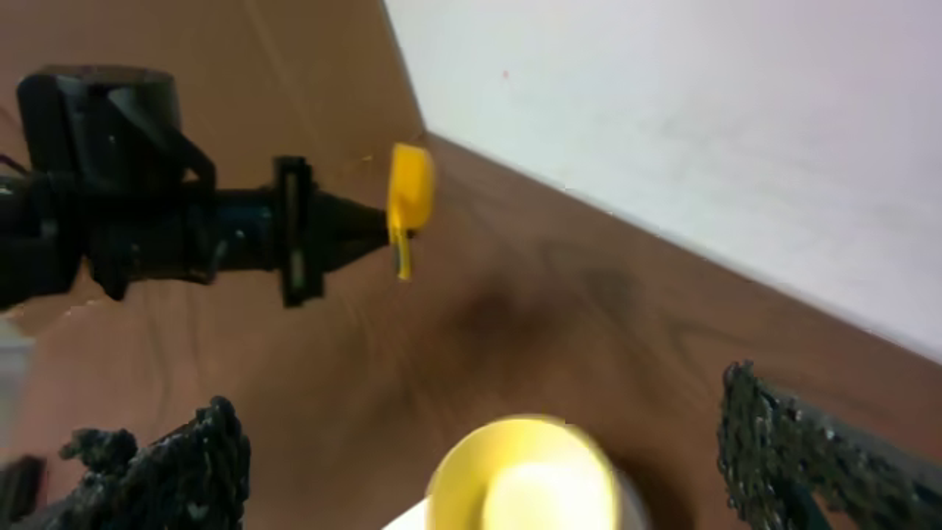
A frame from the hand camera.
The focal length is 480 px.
The gripper tips — how far from the bowl at <523, 471>?
=> The distance from the fingertips to the bowl at <523, 471> is 0.278 meters.
